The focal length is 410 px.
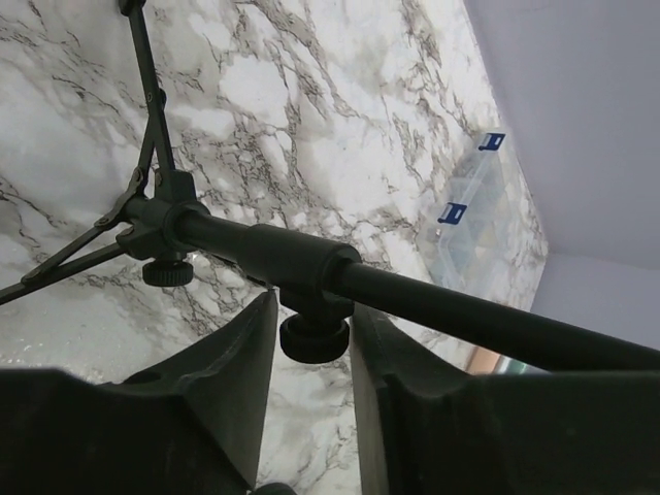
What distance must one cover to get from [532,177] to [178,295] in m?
0.66

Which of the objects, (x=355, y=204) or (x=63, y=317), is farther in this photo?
(x=355, y=204)

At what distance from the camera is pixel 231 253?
0.14 meters

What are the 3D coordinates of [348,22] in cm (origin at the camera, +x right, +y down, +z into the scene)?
(1.2, -17.9, 31.2)

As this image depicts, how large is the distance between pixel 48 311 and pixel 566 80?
565mm

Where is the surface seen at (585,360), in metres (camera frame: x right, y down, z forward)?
(0.050, 0.021, 0.079)

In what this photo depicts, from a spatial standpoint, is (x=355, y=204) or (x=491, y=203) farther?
(x=491, y=203)

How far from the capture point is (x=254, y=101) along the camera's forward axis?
0.865ft

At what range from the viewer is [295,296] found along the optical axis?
12.0cm

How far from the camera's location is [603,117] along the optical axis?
1.680 feet

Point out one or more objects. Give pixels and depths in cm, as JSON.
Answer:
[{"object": "small clamp knob", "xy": [316, 337], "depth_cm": 12.2}]

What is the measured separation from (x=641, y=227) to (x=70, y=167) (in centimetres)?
85.0

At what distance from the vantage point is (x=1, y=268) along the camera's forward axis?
7.16 inches

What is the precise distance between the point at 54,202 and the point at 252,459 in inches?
6.37

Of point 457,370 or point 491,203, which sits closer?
point 457,370

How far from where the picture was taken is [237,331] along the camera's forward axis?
0.339 ft

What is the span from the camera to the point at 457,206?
437 millimetres

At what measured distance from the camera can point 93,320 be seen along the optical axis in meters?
0.22
